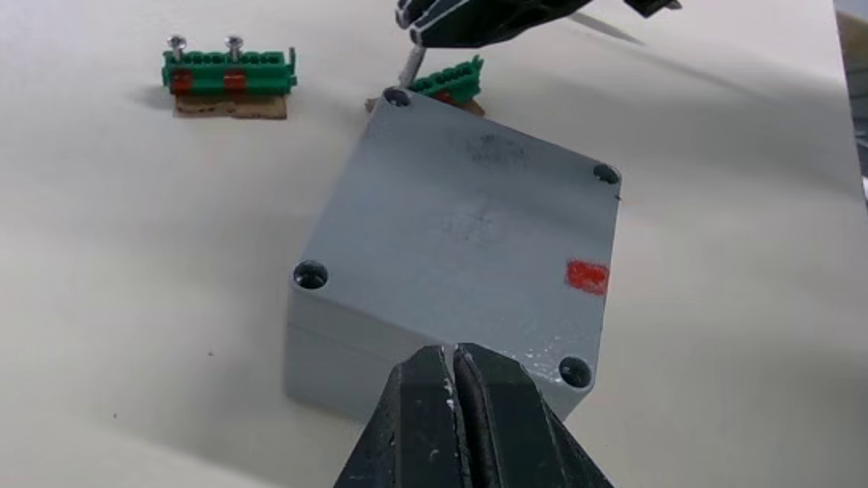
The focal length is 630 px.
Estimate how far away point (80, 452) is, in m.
0.147
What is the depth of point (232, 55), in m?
0.216
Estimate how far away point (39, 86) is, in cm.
21.5
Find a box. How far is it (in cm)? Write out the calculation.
Location: (455, 262)
Edges: (312, 231), (602, 330)
Size in the image = sqrt((602 - 312)**2 + (330 - 231)**2) = 306 px
Actual size ~ 6.8 cm
Distance from the camera = focal length * actual size / size in the image = 630 * 6.8 / 306 = 14.0 cm
